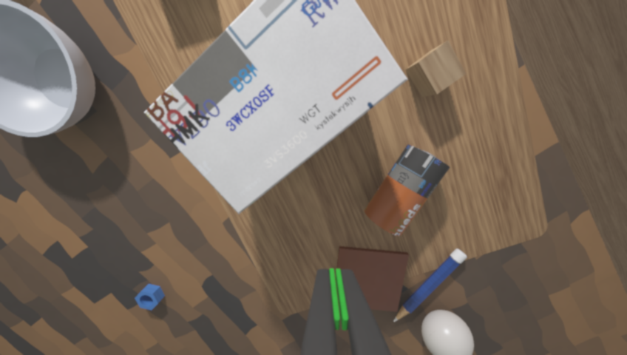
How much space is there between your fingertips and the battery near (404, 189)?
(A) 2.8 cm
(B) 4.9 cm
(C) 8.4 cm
(C)
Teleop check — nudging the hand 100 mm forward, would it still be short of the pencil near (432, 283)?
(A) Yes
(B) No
(B)
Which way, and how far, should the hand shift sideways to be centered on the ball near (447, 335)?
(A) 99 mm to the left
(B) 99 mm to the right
(B)
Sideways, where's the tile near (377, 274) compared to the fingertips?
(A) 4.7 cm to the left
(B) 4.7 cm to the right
(B)
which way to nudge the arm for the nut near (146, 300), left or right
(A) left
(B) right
(A)
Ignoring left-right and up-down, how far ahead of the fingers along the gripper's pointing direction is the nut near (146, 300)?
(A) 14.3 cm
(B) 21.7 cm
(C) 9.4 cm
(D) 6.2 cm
(C)
